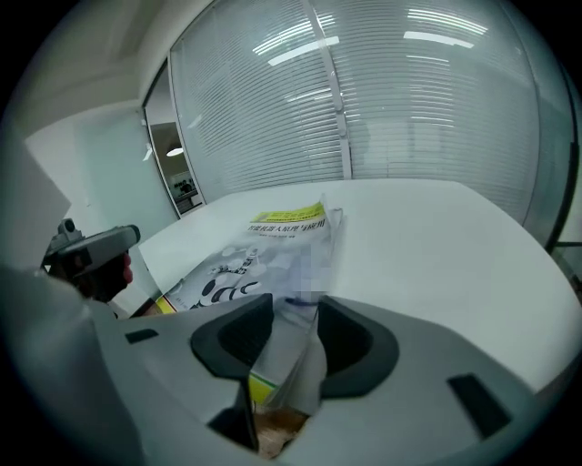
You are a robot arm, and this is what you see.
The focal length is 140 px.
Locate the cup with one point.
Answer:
I can't find the cup in this picture.
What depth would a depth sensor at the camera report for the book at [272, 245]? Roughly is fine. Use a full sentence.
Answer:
The distance from the camera to the book at [272, 245] comes out to 19 centimeters.
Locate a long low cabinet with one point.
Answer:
This photo doesn't show any long low cabinet.
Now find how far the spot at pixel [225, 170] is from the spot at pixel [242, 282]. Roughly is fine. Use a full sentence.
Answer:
The straight-line distance between the spot at pixel [242, 282] and the spot at pixel [225, 170] is 86 centimeters.
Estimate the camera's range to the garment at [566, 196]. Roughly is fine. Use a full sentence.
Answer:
The camera can't see the garment from here.
